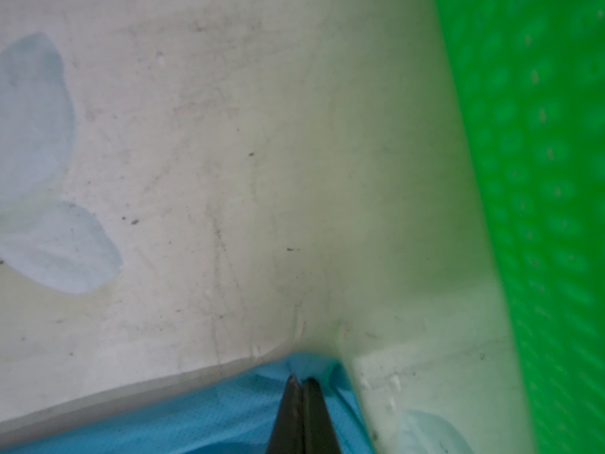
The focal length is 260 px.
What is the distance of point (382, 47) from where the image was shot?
0.310 ft

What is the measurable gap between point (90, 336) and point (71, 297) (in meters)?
0.015

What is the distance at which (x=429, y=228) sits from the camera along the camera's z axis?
0.099m

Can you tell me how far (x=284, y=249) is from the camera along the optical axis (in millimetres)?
97

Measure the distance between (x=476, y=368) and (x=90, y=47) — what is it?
7.09 inches

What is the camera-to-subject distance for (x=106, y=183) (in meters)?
0.093

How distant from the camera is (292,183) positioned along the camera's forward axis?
0.096m

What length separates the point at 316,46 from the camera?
0.093 metres

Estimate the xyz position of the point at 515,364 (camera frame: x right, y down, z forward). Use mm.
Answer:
(88, 53, 105)

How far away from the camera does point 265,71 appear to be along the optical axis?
0.305ft

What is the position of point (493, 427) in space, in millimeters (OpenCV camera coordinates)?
(81, 79, 106)

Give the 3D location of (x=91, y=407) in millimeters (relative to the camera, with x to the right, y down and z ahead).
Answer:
(-81, 65, 97)

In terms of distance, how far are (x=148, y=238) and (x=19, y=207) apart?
1.76 inches

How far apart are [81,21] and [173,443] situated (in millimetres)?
143

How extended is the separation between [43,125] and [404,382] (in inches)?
6.27

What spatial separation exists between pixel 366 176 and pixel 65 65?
10.9 centimetres

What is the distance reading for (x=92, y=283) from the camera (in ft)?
0.310

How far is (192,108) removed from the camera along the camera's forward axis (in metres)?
0.093
